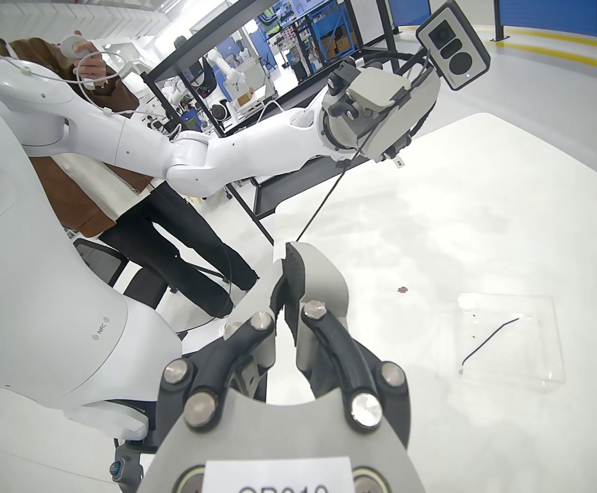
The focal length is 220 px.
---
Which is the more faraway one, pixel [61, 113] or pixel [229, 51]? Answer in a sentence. Given pixel [61, 113] and pixel [229, 51], the farther one from the lens is pixel [229, 51].
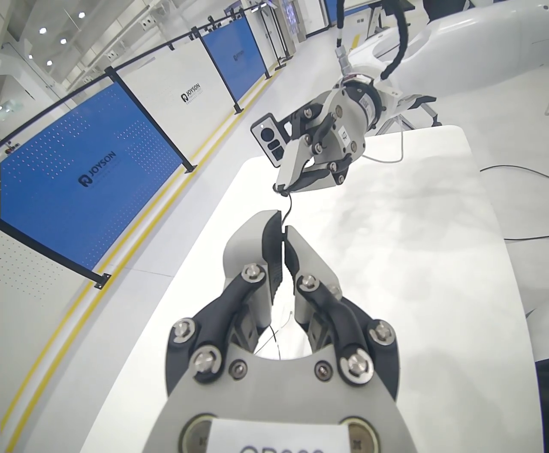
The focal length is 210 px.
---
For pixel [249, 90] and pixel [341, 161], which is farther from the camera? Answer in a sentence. Of pixel [249, 90] and pixel [341, 161], the camera is farther from pixel [249, 90].
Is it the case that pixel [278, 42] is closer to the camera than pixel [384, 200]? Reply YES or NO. NO
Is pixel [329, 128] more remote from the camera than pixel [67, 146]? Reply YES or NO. NO
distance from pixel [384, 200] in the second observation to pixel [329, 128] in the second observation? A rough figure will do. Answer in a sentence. From pixel [384, 200] in the second observation to pixel [329, 128] in the second observation it is 26 cm.
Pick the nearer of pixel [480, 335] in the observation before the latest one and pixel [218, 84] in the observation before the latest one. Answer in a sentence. Depth-wise, of pixel [480, 335] in the observation before the latest one and pixel [218, 84] in the observation before the latest one, the nearer is pixel [480, 335] in the observation before the latest one.
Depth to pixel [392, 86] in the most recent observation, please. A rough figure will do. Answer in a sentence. The range from the camera to pixel [392, 86] in the most recent observation is 20 cm.
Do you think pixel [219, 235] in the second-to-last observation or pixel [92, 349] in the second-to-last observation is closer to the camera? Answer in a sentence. Between pixel [219, 235] in the second-to-last observation and pixel [92, 349] in the second-to-last observation, the one closer to the camera is pixel [92, 349] in the second-to-last observation.
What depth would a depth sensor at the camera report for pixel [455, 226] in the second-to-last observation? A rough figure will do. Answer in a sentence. Pixel [455, 226] in the second-to-last observation lies at roughly 36 cm from the camera.
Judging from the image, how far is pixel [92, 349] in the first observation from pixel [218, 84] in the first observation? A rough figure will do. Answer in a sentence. Pixel [92, 349] in the first observation and pixel [218, 84] in the first observation sit about 286 cm from each other.
